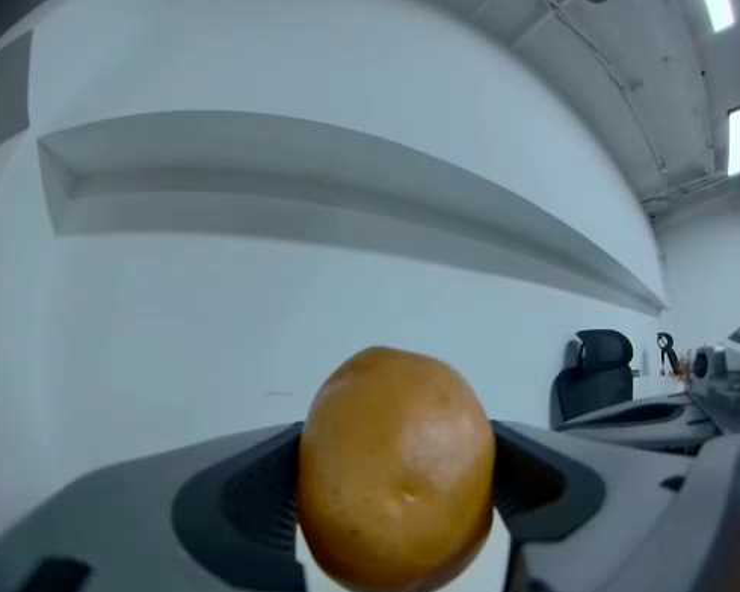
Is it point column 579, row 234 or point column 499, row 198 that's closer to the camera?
Point column 499, row 198.

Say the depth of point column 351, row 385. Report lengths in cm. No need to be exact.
Approx. 7 centimetres.

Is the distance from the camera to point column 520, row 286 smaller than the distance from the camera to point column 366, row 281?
No.

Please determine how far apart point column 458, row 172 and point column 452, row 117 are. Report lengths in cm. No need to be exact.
Approx. 16 centimetres.

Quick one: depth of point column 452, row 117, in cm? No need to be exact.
Approx. 43 centimetres.

